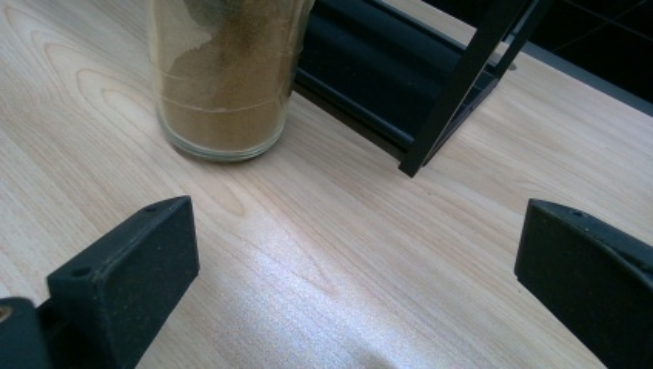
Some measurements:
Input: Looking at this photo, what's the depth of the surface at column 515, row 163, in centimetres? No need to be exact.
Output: 16 centimetres
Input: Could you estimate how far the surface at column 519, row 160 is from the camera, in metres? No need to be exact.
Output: 0.16 metres
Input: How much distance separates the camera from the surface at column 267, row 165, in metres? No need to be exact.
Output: 0.12 metres
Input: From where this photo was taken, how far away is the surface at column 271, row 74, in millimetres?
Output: 90 millimetres
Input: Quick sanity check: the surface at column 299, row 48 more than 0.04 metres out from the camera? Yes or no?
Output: Yes
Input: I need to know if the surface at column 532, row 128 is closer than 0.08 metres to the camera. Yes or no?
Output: No
